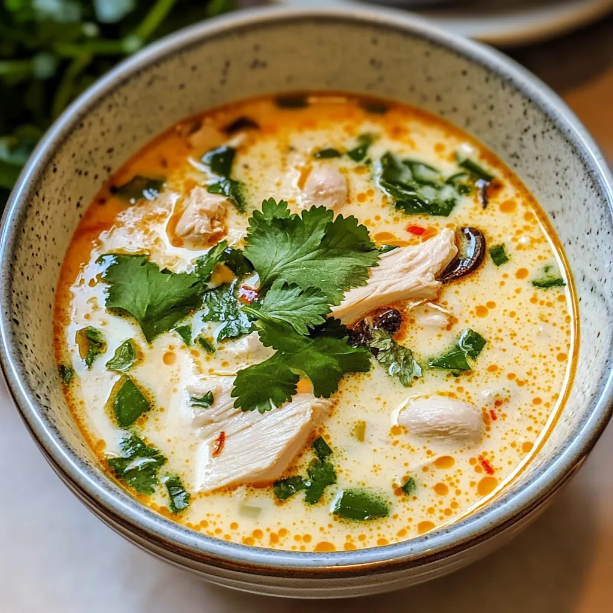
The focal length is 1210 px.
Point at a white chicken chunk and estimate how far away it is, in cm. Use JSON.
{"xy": [249, 435], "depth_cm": 29.8}
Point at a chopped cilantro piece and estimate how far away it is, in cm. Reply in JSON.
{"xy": [309, 249], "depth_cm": 31.5}
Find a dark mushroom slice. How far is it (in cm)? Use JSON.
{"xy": [467, 257], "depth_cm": 33.0}
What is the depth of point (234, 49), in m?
0.356
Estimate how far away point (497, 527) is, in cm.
26.6
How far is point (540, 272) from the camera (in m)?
0.331
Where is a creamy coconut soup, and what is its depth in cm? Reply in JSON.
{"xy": [312, 323], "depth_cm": 30.3}
